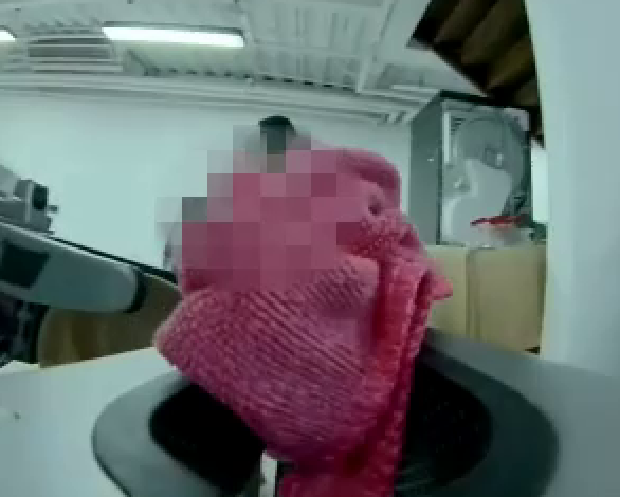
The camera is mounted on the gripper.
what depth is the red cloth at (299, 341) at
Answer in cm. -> Roughly 7.5 centimeters from the viewpoint.
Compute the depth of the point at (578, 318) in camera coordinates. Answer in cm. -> Its depth is about 60.6 centimeters.
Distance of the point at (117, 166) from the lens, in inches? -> Roughly 128.3 inches.
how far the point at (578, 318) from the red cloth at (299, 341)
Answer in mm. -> Straight line: 820 millimeters.
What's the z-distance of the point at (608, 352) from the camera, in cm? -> Roughly 61.4 centimeters.
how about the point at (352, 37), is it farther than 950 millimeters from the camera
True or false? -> true
